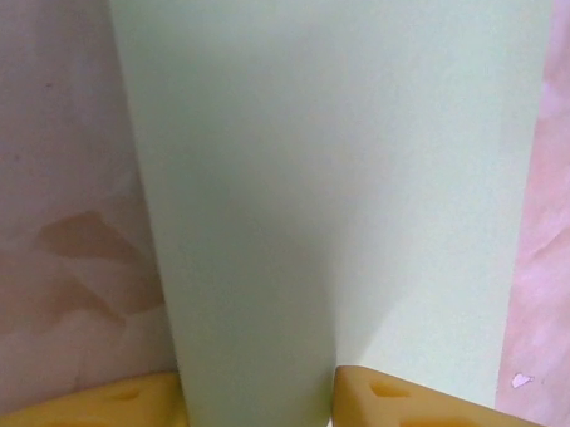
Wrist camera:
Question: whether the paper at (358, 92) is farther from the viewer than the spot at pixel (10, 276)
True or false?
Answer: True

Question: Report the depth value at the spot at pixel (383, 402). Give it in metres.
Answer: 0.077m

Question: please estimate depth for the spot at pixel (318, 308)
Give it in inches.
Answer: 3.9in

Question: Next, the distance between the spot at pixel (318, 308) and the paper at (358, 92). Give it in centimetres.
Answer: 4.2cm

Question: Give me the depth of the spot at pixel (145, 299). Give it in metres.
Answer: 0.081m

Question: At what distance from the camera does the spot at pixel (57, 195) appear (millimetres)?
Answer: 68mm

